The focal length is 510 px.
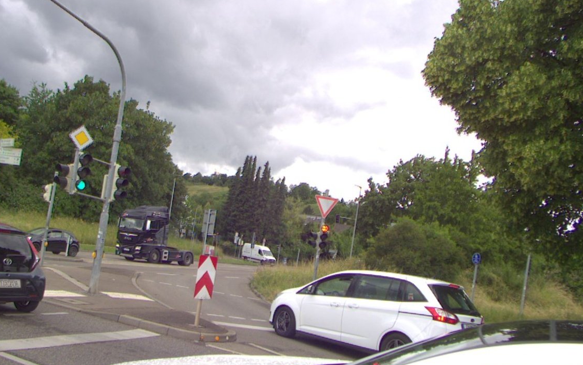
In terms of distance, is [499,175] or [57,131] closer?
[499,175]

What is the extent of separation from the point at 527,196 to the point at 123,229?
2707 cm

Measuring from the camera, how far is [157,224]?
3387 cm

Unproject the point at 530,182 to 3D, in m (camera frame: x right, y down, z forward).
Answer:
(4.37, 0.04, 10.08)

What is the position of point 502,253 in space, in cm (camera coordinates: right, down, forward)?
(1419, 478, 3629)

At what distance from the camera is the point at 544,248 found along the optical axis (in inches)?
523

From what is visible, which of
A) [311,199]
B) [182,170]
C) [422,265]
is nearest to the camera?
[311,199]

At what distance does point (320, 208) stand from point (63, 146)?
4405 centimetres

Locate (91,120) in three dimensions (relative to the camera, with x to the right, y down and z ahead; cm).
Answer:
(-2158, -643, 5451)

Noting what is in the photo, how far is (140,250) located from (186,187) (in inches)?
1571

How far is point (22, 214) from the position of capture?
46.5 meters

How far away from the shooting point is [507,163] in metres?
13.1

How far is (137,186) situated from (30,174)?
13.3 m

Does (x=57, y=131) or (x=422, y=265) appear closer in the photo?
(x=422, y=265)

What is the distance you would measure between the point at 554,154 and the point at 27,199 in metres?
51.1

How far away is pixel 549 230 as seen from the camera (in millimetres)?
12565

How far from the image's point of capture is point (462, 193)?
1399 inches

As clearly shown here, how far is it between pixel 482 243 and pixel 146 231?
70.2 ft

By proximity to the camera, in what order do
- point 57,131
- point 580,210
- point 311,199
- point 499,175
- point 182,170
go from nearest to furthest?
point 580,210 < point 499,175 < point 311,199 < point 57,131 < point 182,170

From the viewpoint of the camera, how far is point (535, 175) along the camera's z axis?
33.2 feet

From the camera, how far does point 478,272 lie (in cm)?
2971

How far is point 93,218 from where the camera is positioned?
178ft

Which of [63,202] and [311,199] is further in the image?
[63,202]
